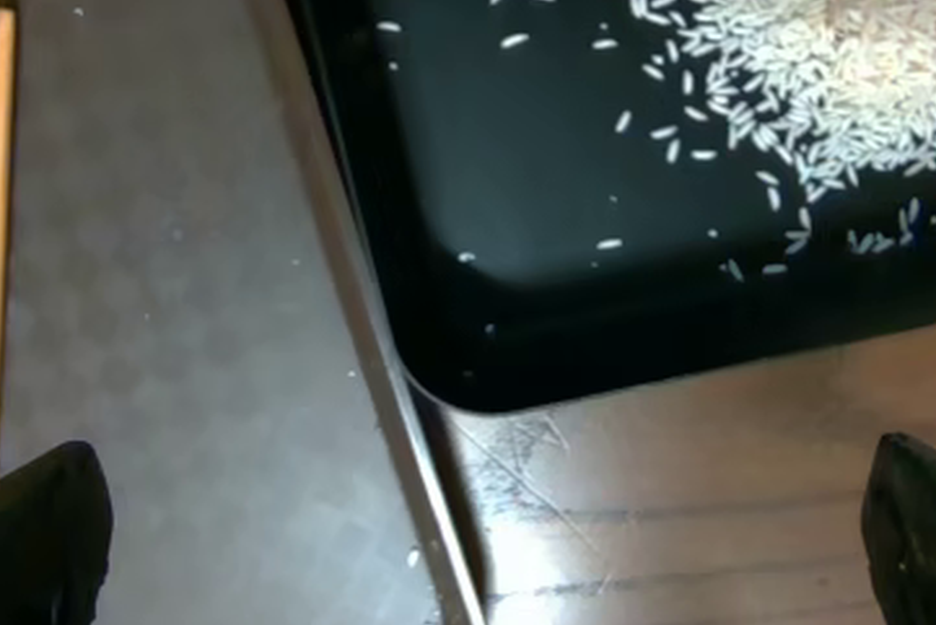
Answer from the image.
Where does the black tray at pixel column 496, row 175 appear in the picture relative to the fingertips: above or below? above
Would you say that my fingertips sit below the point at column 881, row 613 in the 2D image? no
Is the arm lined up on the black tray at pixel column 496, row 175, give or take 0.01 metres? no
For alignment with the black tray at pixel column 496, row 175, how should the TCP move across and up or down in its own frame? right 0.007 metres, down 0.021 metres
